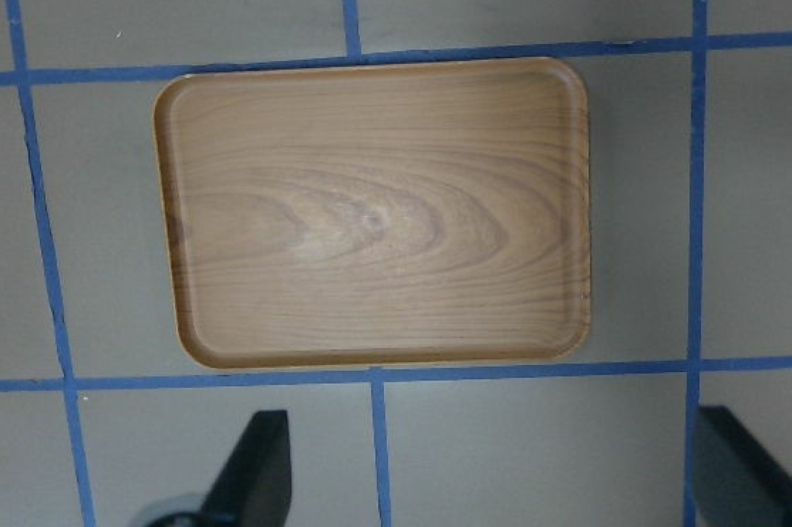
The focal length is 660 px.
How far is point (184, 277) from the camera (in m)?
0.495
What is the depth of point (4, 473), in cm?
53.3
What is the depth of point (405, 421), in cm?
51.5
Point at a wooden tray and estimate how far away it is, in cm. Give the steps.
Position in the image: (388, 213)
Edge pixels: (166, 226), (586, 206)
Size in the image = sqrt((586 - 166)^2 + (226 - 206)^2) = 420 px
Physical size ≈ 31.0 cm
Depth = focal length * physical size / size in the image = 660 * 31.0 / 420 = 48.7 cm
